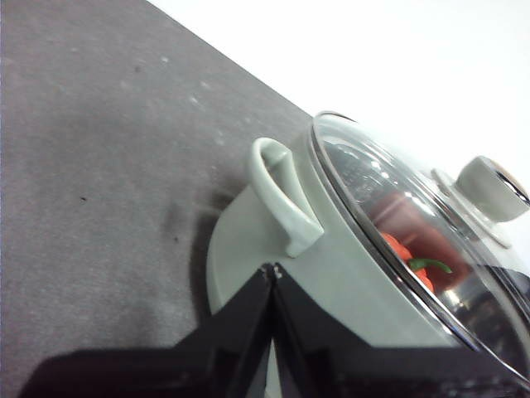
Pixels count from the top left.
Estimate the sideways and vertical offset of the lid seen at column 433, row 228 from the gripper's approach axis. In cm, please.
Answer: It's 14.0 cm to the right and 6.7 cm down in the gripper's frame.
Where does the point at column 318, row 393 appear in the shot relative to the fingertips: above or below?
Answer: The point at column 318, row 393 appears below the fingertips in the shot.
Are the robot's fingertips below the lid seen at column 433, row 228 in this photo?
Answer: Yes.
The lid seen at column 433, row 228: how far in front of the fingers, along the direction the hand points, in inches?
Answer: Around 7.6 in forward.
